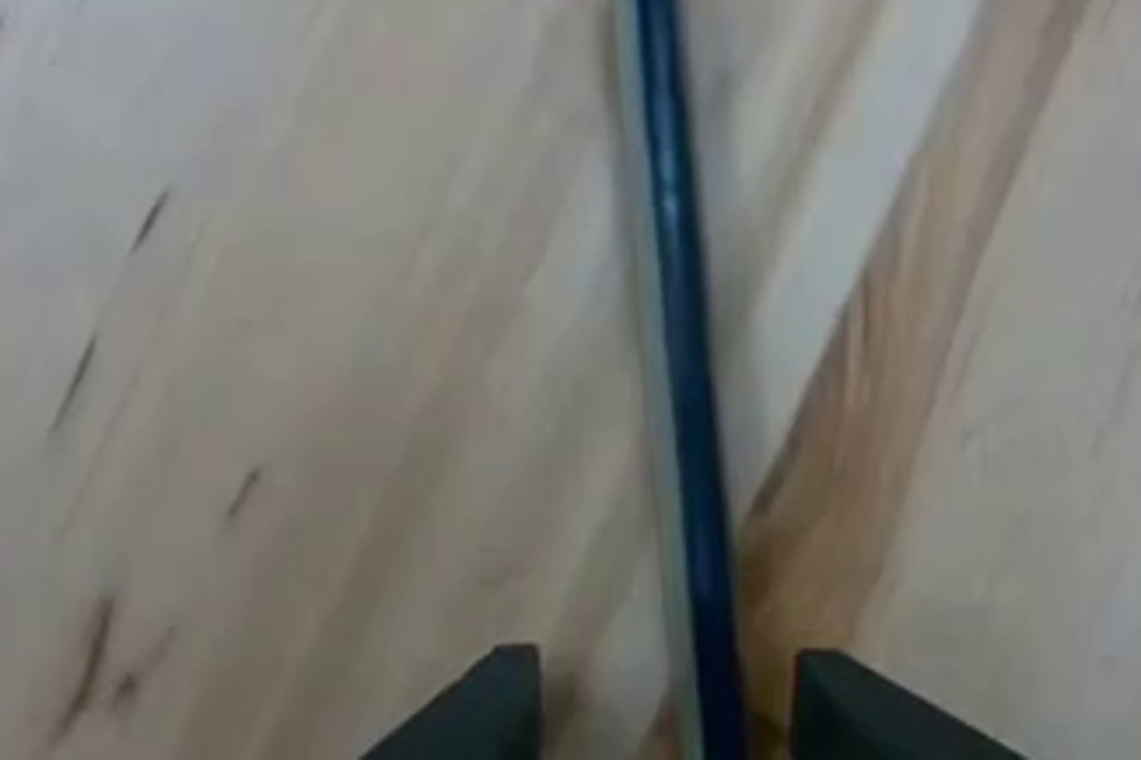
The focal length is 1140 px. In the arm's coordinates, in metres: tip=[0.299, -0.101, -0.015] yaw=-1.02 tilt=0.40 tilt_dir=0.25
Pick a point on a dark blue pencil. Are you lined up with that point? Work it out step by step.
Dark blue pencil: at (677, 436)
Spot straight below the gripper: (686, 708)
Error right in the picture: about -0.002 m
Error up in the picture: about 0.026 m
Picture right, in the arm's axes = (cos(yaw), sin(yaw)) = (cos(-1.02), sin(-1.02)) = (0.523, -0.852)
Picture up, in the arm's axes = (-sin(yaw), cos(yaw)) = (0.852, 0.523)
Move = error right * picture right + error up * picture up = -0.002 * (0.523, -0.852) + 0.026 * (0.852, 0.523) = (0.021, 0.015) m
Goal = tip + move = (0.299, -0.101) + (0.021, 0.015) = (0.320, -0.086) m
Distance to move = sqrt(0.021^2 + 0.015^2) = 0.026 m
Lined up (within 0.02 m)? 0.026 >= 0.02, so no
